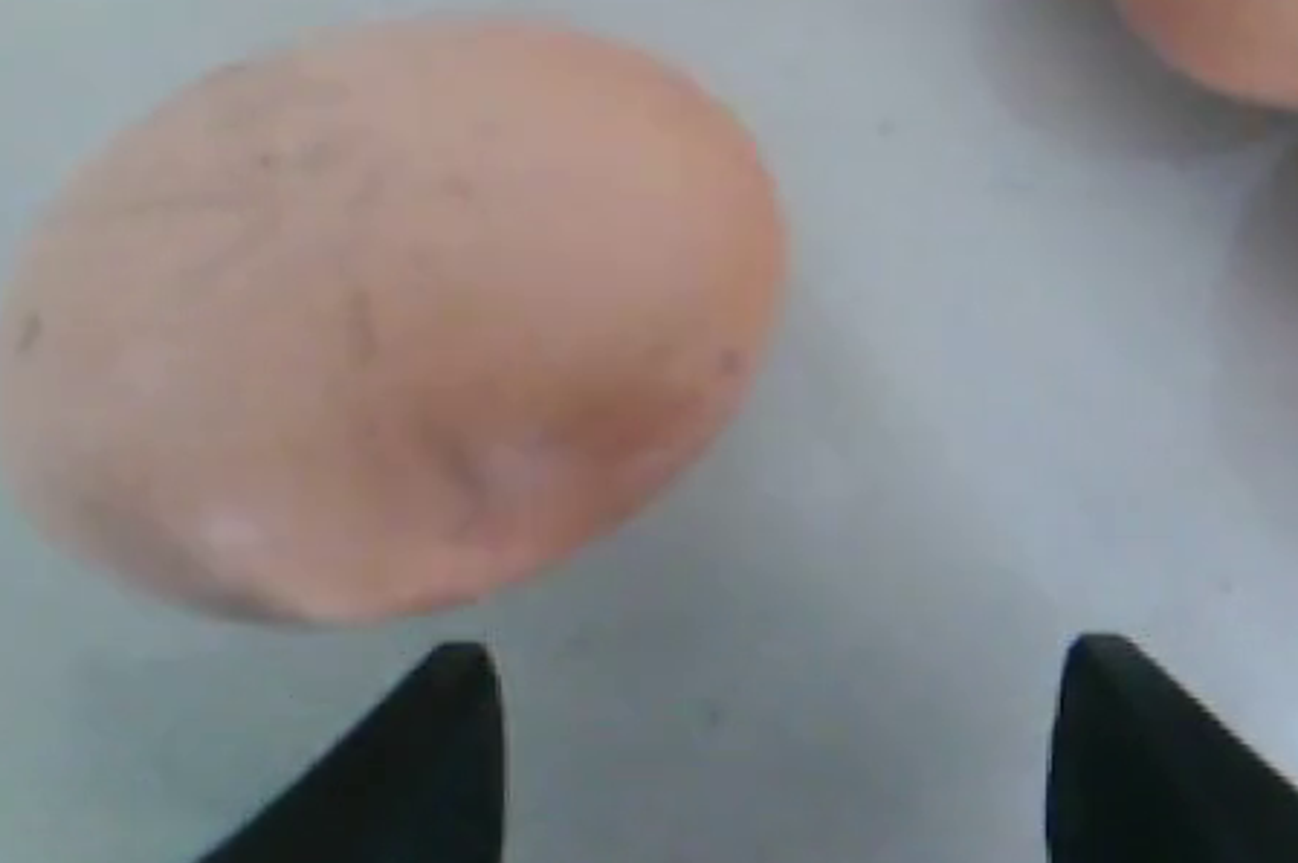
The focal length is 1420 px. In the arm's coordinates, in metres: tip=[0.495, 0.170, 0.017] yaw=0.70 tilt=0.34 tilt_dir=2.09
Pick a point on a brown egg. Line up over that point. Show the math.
Brown egg: at (412, 296)
Going straight down, the gripper lands at: (779, 692)
Error right in the picture ≈ -0.032 m
Error up in the picture ≈ 0.037 m
Picture right, in the arm's axes = (cos(yaw), sin(yaw)) = (cos(0.70), sin(0.70)) = (0.765, 0.644)
Picture up, in the arm's axes = (-sin(yaw), cos(yaw)) = (-0.644, 0.765)
Move = error right × picture right + error up × picture up = -0.032 × (0.765, 0.644) + 0.037 × (-0.644, 0.765) = (-0.048, 0.008) m
Target = tip + move = (0.495, 0.170) + (-0.048, 0.008) = (0.447, 0.178) m
Length of the move = √((-0.048)² + 0.008²) = 0.049 m
Lined up already (within 0.02 m)? 0.049 ≥ 0.02, so no
